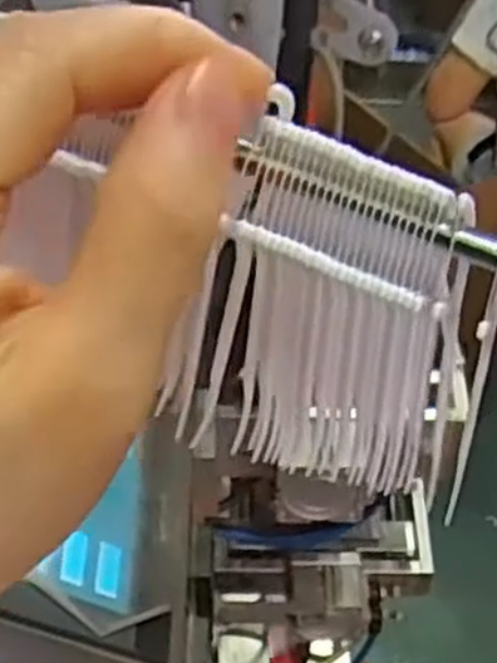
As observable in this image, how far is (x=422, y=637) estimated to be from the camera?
5.405ft

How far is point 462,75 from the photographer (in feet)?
5.861

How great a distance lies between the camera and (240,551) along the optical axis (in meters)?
1.013

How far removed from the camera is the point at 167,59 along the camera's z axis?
0.567ft

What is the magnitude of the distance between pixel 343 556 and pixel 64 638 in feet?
1.686

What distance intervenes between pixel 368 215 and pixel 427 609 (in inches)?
62.81

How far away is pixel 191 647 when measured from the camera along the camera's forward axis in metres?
0.620

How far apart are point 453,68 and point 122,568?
1.440 meters

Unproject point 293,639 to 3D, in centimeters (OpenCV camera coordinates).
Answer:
(4.7, 33.7, 101.6)

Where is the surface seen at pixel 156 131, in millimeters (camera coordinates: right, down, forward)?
(-15, -32, 169)

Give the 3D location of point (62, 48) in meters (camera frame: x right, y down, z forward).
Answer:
(-0.028, -0.042, 0.162)

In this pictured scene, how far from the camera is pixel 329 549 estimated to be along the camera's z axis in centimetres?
100.1

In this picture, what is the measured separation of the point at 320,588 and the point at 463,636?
75.6 centimetres

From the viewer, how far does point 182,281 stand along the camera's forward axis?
16.9cm

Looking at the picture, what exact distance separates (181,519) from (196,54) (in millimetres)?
465

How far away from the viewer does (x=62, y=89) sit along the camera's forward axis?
0.163 metres

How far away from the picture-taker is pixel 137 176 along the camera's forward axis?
0.165 m
